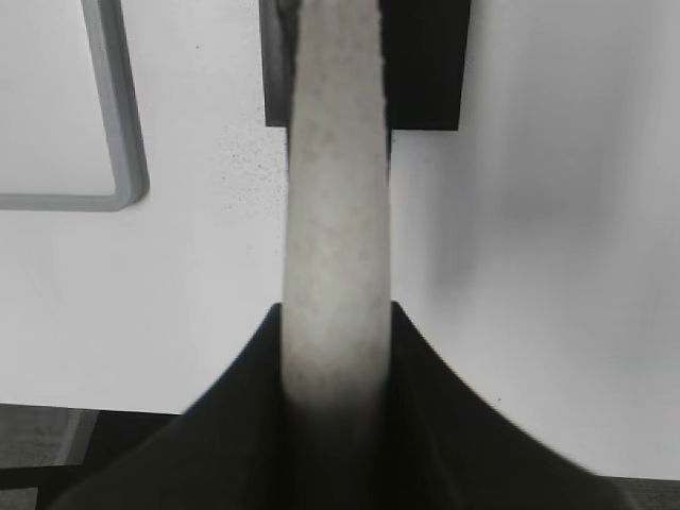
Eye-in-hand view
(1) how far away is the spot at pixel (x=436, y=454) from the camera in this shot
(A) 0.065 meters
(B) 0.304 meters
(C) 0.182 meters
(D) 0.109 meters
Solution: (A) 0.065 meters
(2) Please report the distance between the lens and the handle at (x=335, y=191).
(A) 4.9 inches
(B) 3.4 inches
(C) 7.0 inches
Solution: (B) 3.4 inches
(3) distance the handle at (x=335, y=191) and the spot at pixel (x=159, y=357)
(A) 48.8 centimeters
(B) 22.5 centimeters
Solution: (B) 22.5 centimeters
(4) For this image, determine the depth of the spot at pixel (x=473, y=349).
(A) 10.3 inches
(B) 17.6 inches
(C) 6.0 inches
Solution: (A) 10.3 inches
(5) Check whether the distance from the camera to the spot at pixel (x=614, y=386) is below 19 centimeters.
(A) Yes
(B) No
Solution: (B) No
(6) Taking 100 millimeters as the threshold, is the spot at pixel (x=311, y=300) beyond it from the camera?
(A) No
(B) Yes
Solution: (A) No
